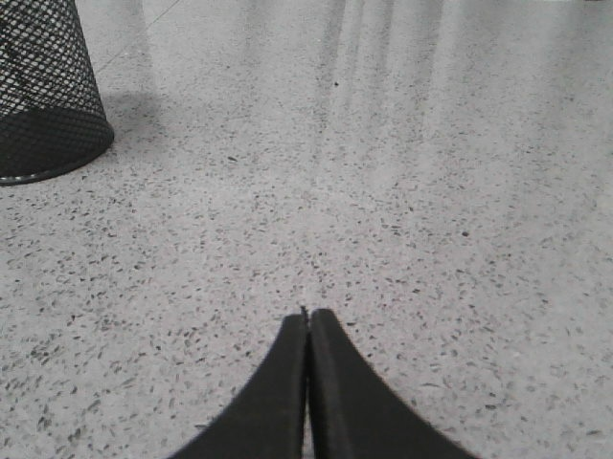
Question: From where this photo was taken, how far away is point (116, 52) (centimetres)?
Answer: Point (116, 52) sits about 39.3 cm away.

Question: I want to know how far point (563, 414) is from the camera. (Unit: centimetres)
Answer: It's 14.0 cm away.

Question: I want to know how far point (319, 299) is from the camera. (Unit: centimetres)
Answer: It's about 17.6 cm away.

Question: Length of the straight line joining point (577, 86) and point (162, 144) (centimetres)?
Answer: Somewhere around 28.4 cm.

